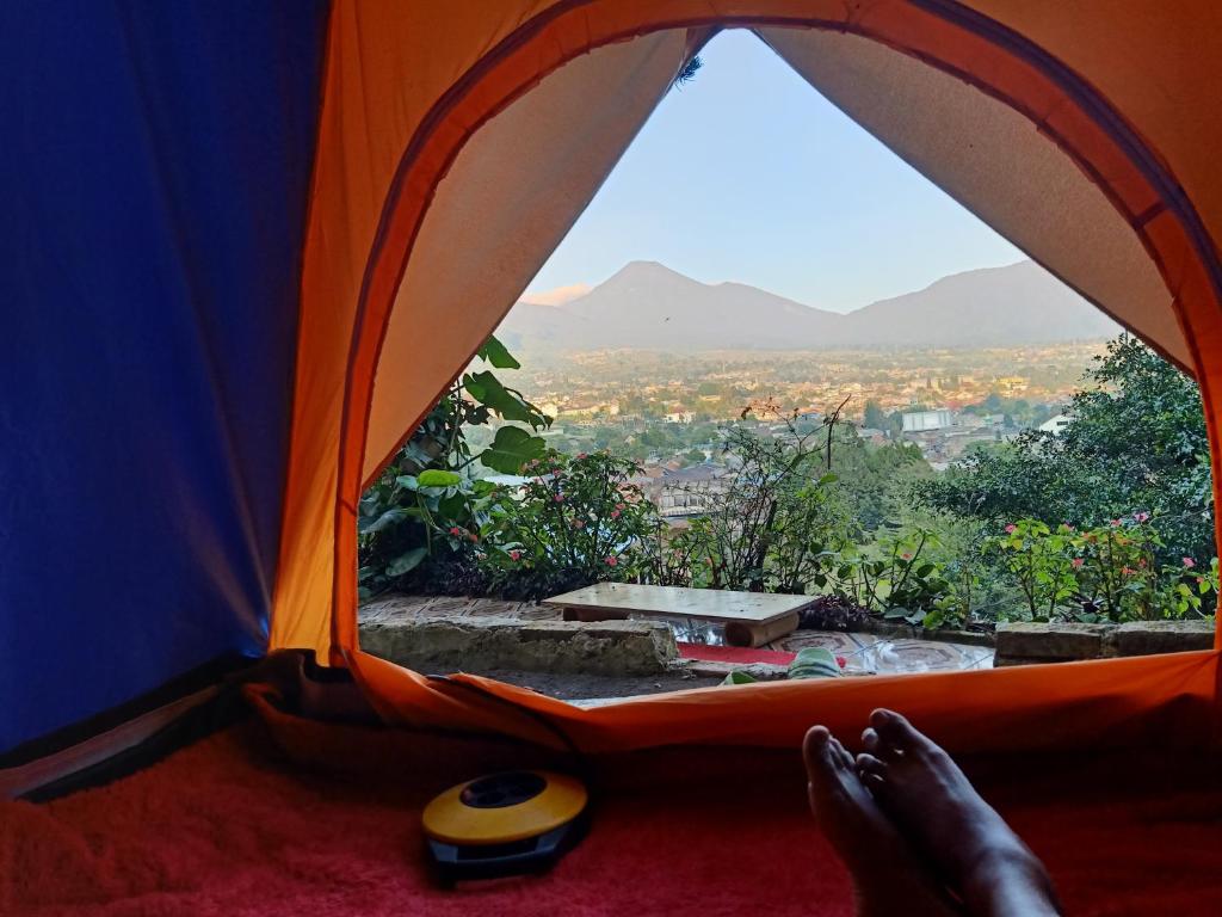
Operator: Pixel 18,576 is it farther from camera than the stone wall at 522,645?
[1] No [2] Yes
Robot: 1
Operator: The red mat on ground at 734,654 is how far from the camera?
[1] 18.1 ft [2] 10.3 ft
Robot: 2
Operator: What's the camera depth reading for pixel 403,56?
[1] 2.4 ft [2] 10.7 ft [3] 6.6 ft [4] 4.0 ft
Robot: 3
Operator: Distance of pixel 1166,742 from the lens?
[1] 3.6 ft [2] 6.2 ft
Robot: 2
